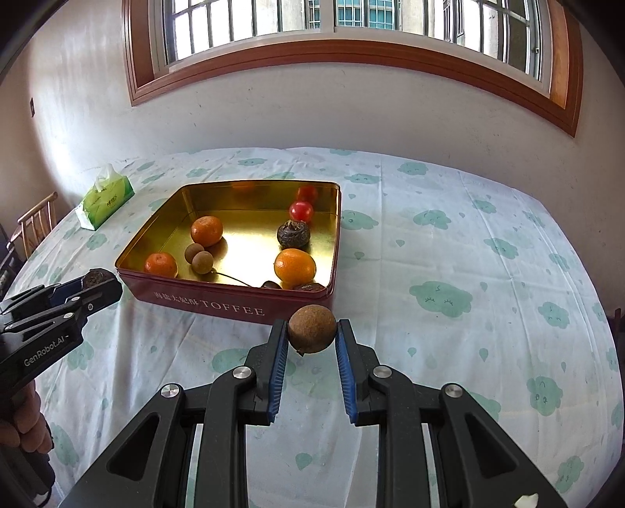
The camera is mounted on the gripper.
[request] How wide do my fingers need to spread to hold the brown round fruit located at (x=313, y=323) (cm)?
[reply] I'd say 2.3 cm.
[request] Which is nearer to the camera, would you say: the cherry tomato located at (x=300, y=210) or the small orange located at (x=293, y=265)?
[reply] That would be the small orange.
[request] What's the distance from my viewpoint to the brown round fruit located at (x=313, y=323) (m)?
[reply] Its depth is about 0.109 m.
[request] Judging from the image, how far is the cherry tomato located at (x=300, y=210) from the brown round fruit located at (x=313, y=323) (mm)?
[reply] ~207 mm
